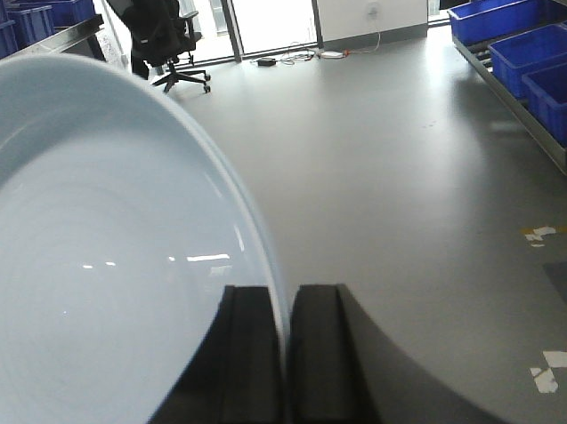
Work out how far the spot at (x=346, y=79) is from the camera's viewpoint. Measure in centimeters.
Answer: about 335.3 cm
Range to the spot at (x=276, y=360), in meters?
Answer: about 0.086 m
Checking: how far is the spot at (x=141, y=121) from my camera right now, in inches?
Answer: about 6.1 in
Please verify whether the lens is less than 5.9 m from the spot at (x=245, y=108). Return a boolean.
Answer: true
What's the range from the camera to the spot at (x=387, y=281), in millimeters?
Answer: about 1496 mm
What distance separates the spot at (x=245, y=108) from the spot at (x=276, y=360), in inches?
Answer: about 130.0 in
